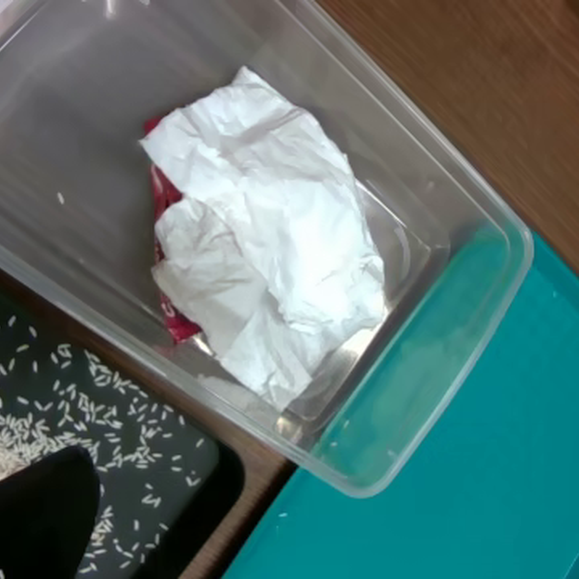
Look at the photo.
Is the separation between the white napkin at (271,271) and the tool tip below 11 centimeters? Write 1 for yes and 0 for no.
0
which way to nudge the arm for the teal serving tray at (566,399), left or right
Right.
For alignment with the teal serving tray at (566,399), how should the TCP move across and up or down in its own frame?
Right: 19.1 centimeters, then down: 21.5 centimeters.
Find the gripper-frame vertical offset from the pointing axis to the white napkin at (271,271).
Down: 5.1 centimeters.
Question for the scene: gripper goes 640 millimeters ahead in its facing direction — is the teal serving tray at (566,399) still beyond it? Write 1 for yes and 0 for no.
0
